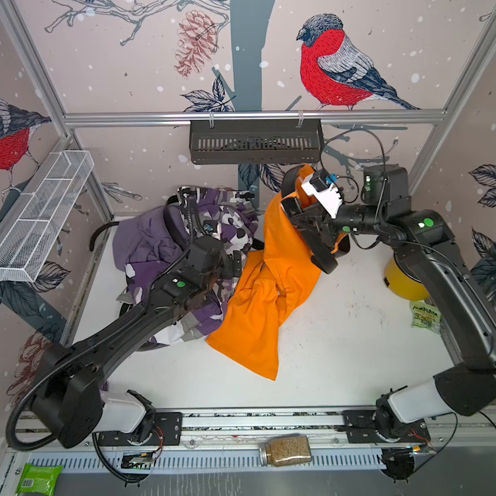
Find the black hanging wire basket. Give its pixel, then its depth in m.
(212, 141), 0.959 m
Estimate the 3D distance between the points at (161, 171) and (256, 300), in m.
0.594
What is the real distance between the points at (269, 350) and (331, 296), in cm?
29.4
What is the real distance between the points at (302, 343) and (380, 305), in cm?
30.2
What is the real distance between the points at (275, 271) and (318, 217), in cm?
41.6
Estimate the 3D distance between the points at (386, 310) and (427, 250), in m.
0.580
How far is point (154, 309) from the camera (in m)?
0.522
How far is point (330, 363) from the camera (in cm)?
85.5
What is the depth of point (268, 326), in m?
0.882
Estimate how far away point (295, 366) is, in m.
0.846
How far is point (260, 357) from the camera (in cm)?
84.1
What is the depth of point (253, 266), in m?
1.033
